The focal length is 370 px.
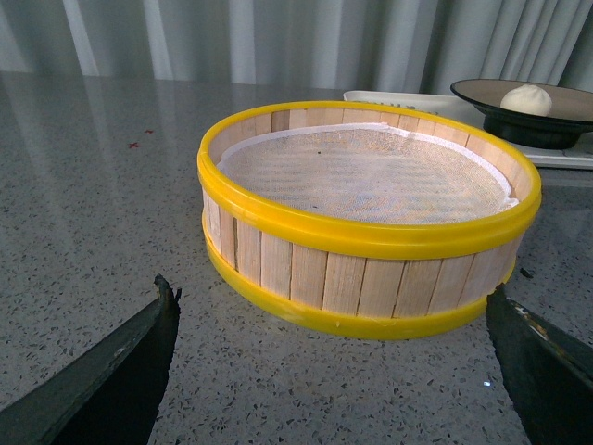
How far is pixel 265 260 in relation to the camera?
0.620ft

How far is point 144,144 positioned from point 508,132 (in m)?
0.43

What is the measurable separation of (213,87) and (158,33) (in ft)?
0.44

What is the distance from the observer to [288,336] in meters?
0.19

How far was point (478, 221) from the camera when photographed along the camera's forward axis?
173mm

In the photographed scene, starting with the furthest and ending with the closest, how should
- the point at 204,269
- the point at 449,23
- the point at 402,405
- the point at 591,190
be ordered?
the point at 449,23, the point at 591,190, the point at 204,269, the point at 402,405

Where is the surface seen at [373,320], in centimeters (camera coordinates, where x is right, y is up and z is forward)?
(3.9, -4.7, 18.7)

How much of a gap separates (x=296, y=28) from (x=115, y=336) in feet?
2.37

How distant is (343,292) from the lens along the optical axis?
7.08 inches

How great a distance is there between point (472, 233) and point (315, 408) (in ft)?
0.34

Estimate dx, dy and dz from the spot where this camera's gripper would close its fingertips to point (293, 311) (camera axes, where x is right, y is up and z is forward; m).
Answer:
(-0.010, -0.023, 0.094)

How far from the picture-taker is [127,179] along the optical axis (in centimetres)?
33.7

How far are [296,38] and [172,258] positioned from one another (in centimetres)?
58.9

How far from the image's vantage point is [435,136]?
1.067 feet

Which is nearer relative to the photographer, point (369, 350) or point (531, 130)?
point (369, 350)

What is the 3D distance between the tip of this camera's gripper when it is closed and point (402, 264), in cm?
7.8

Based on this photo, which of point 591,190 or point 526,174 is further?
point 591,190

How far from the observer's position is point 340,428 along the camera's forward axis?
0.15m

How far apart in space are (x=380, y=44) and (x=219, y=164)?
57.0 cm

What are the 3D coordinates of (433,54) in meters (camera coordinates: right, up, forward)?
(0.262, 0.333, 0.702)

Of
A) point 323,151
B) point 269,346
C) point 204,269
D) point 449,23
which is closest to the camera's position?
point 269,346

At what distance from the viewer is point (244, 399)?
16.3cm

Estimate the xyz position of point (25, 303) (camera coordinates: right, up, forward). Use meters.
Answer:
(-0.150, -0.042, 0.202)

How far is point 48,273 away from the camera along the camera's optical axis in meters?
0.23

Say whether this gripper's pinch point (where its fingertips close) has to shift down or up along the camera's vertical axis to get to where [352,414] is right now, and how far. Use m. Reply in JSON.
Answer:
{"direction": "down", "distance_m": 0.059}

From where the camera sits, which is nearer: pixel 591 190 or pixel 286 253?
pixel 286 253

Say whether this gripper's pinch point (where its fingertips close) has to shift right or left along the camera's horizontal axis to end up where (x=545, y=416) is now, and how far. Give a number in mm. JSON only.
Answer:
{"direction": "right", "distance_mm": 45}
